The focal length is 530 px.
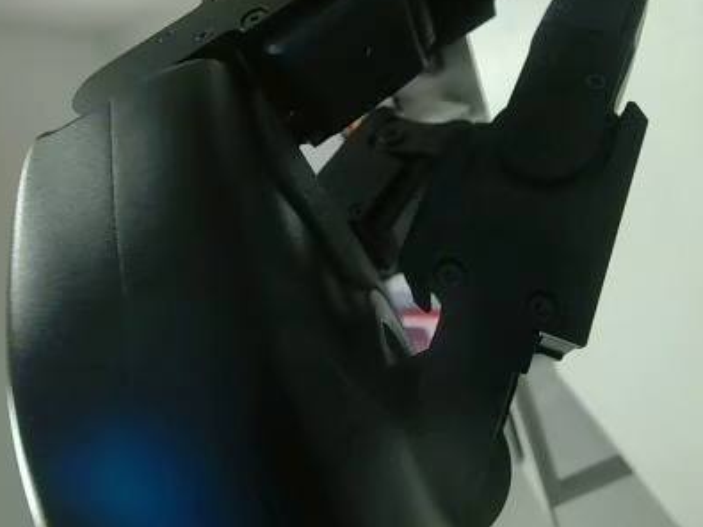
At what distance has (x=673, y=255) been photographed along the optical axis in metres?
0.349

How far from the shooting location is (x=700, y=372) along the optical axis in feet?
1.255

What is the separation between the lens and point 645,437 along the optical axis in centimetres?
55.5

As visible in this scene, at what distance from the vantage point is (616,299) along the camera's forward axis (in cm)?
47.2

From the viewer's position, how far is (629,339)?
0.484 m

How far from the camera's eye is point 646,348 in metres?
0.455

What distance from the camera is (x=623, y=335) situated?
19.44 inches

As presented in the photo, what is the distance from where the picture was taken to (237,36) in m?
0.080

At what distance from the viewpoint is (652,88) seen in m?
0.290

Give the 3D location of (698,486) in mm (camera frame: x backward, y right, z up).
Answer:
(-478, 321, -207)
